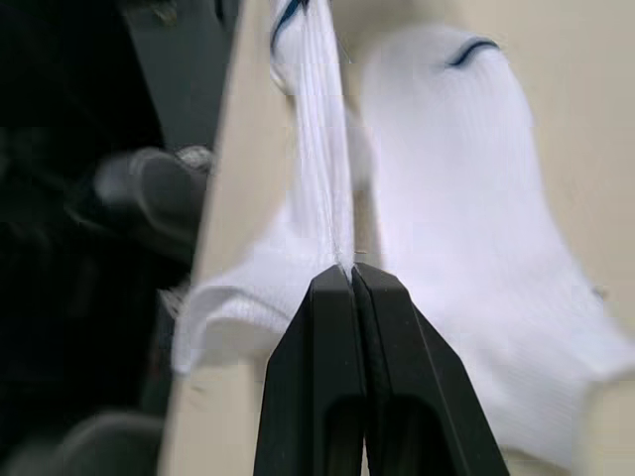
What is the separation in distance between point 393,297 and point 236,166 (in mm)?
153

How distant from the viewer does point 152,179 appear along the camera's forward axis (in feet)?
1.17

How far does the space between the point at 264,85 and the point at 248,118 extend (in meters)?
0.03

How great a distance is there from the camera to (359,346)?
2.50 inches

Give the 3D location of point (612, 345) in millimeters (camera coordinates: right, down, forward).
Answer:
(105, 38, 135)

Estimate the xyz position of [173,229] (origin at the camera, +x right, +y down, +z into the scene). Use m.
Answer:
(-0.135, -0.009, 0.366)

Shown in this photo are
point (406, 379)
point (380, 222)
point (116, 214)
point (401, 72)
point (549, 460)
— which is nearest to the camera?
point (406, 379)

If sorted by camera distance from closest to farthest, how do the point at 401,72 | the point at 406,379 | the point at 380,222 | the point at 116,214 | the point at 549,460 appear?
the point at 406,379 → the point at 549,460 → the point at 380,222 → the point at 401,72 → the point at 116,214

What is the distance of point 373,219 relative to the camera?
0.17m

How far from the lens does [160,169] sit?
1.209ft

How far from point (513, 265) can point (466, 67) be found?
118 millimetres

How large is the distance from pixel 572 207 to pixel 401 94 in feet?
0.33

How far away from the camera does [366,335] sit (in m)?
0.07

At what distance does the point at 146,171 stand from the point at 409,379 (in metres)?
0.35

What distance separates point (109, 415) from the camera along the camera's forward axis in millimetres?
256

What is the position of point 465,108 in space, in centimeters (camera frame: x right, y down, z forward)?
(7.6, -6.6, 19.5)

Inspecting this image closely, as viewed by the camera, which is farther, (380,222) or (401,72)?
(401,72)

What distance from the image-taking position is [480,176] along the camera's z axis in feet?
0.58

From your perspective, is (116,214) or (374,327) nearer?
(374,327)

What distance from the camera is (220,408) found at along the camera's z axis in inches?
5.78

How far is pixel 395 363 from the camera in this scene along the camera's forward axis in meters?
0.06

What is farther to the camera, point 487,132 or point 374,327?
point 487,132

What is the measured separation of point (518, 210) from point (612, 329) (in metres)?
0.06
